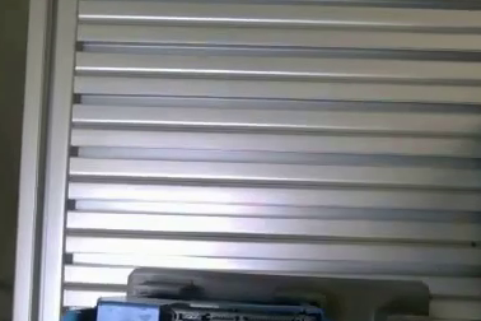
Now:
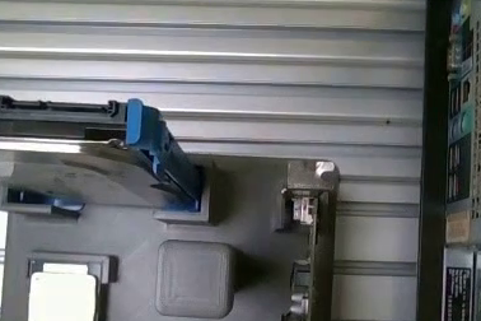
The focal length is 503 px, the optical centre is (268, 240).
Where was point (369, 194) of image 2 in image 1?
[457, 311]
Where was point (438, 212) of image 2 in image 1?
out of view
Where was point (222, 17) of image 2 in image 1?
[319, 145]
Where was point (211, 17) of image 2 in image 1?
[310, 145]
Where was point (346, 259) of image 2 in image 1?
out of view
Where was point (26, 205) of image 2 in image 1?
out of view
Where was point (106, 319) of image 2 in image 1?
out of view
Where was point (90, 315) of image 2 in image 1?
out of view
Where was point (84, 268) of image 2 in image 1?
out of view
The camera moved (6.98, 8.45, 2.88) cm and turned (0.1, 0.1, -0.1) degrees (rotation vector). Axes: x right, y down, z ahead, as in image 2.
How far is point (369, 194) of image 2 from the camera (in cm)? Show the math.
Match in image 1: (457, 311)
Lens distortion: small
Corrected for the turn = (457, 311) rotated by (-0.1, -0.1, 0.1) degrees = (456, 312)
Shift in y = 312 − 194 = 118 px
Pixels from centre = 312 − 240 = 72 px
Depth = (focal length × move down − pixels from centre × move ahead) / shift = (503 × 8.45 − 72 × 2.88) / 118 = (4250.35 − 207.36) / 118 = 4042.99 / 118 = 34.3 cm
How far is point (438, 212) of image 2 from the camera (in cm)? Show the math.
Match in image 1: out of view, so can't triangulate
Depth ≈ 31.7 cm
